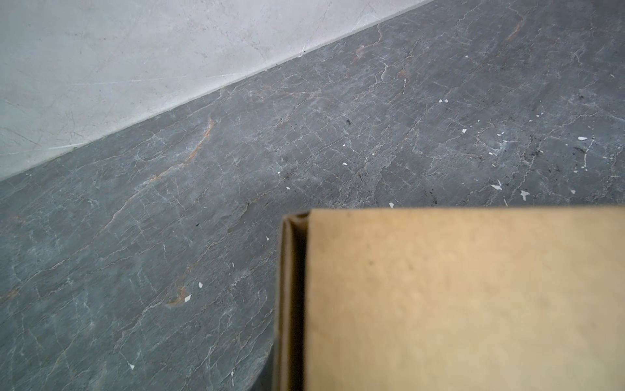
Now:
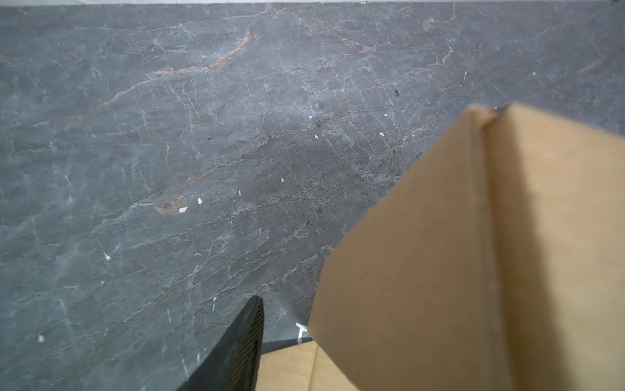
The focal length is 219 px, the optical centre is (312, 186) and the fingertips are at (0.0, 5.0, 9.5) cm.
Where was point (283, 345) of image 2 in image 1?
out of view
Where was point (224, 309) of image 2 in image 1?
[242, 380]
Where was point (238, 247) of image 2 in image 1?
[242, 316]
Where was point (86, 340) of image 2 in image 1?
out of view
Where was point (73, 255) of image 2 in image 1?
[103, 375]
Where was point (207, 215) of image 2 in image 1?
[209, 296]
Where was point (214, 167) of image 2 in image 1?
[206, 249]
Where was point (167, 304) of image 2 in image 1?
out of view
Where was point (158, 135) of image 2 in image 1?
[154, 238]
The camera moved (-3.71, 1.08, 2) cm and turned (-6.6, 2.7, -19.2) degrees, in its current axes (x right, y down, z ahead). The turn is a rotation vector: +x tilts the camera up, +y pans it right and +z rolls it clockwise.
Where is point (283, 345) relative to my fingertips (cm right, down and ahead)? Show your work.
Same point in image 1: out of view, so can't triangulate
Depth ≈ 15.3 cm
Right of the camera ≈ -2.0 cm
Down from the camera ≈ 10.4 cm
Offset = (right, down, depth) - fingertips = (-2.0, 10.4, 15.3) - (0.0, 5.0, 9.5) = (-2.0, 5.4, 5.8) cm
Between the fingers? no
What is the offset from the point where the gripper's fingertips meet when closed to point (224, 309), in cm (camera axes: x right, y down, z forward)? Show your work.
Same point in image 1: (242, 380)
Lens distortion: small, but non-square pixels can throw off triangulation
Depth ≈ 15.7 cm
Right of the camera ≈ -6.3 cm
Down from the camera ≈ 8.2 cm
Offset = (right, down, depth) - fingertips = (-6.3, 8.2, 15.7) - (0.0, 5.0, 9.5) = (-6.3, 3.2, 6.2) cm
Between the fingers? no
